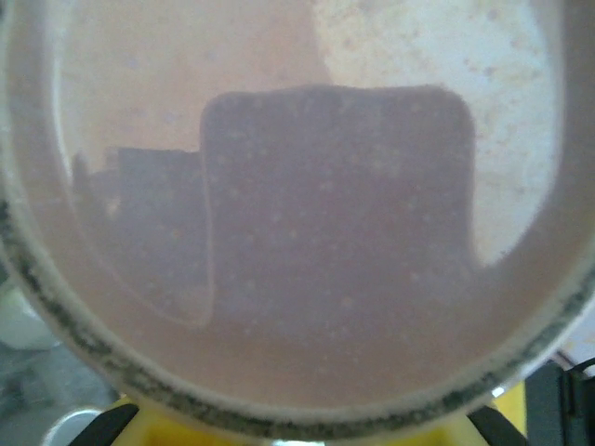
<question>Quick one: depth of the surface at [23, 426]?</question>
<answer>33.1 cm</answer>
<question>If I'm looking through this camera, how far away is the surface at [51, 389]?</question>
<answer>35.7 cm</answer>
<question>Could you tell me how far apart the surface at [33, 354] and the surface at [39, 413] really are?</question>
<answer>5.5 cm</answer>
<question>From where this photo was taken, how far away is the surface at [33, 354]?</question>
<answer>35.8 cm</answer>
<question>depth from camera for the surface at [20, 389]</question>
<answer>34.0 cm</answer>
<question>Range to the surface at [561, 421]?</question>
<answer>16.1 cm</answer>
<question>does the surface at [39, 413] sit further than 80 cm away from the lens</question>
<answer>no</answer>
